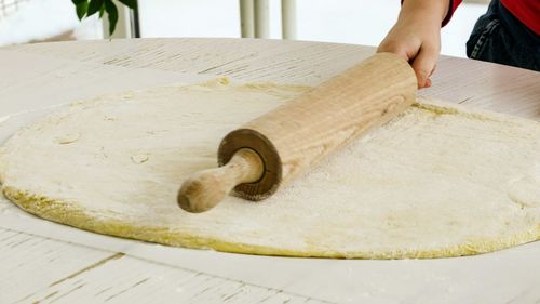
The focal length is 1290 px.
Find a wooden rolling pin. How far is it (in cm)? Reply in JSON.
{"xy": [304, 131], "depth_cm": 111.2}
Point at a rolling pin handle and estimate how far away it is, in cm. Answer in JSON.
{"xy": [219, 181], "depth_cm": 101.9}
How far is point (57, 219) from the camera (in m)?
1.071
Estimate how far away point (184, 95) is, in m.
1.340
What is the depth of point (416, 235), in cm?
103.0
